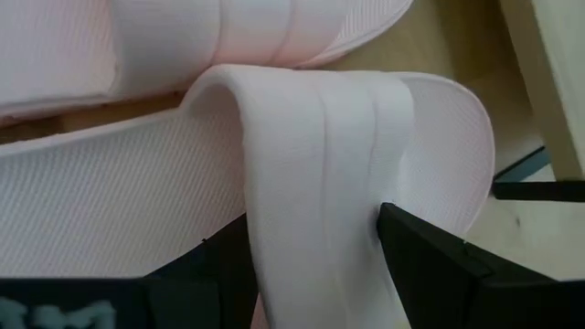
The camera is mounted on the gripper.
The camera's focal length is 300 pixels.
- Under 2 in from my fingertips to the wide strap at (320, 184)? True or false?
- true
